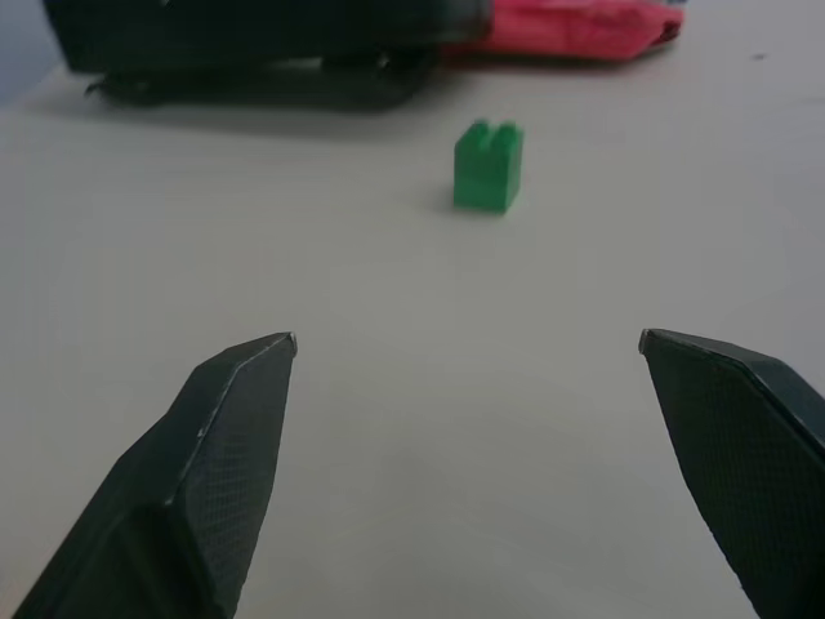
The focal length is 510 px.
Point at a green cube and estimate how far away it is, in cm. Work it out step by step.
Location: (487, 154)
Endpoints: (485, 211), (490, 127)
Apparent span = sqrt((490 - 485)^2 + (211 - 127)^2) = 84 px
True span: about 4.3 cm
Distance = focal length * true span / apparent span = 510 * 4.3 / 84 = 26.1 cm
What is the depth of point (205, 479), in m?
0.061
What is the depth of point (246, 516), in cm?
7.3
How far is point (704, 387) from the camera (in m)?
0.080
